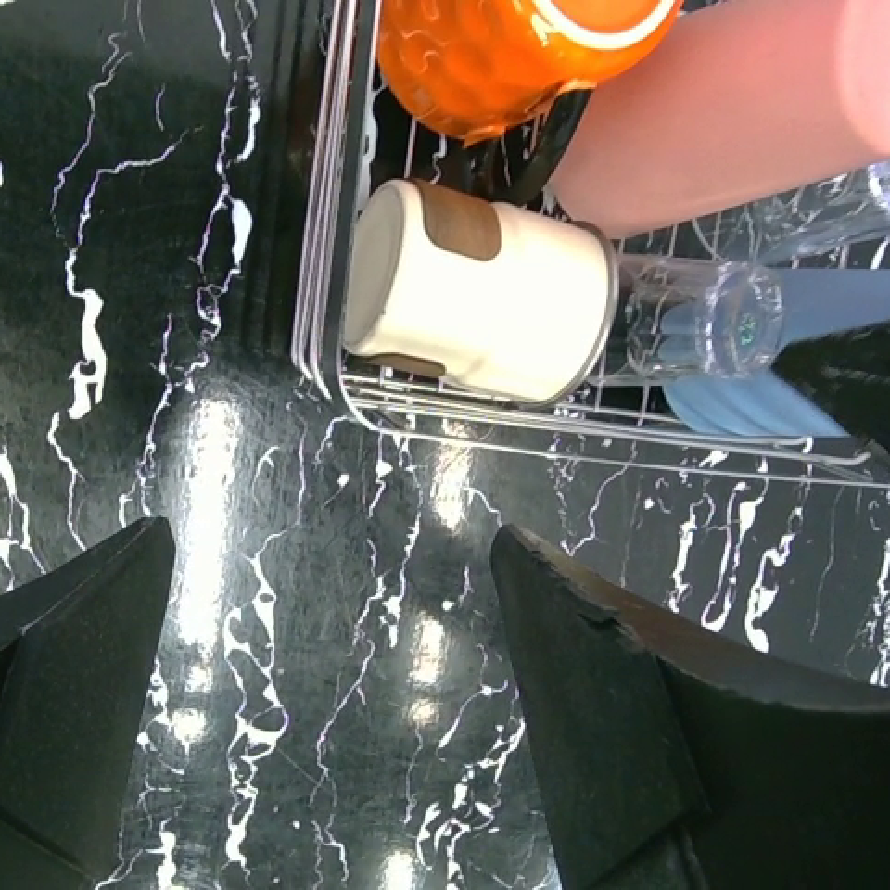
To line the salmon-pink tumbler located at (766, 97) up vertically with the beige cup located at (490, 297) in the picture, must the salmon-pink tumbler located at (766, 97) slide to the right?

no

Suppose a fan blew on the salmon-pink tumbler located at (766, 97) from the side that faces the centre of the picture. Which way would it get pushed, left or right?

right

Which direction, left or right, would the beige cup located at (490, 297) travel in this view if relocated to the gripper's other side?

left

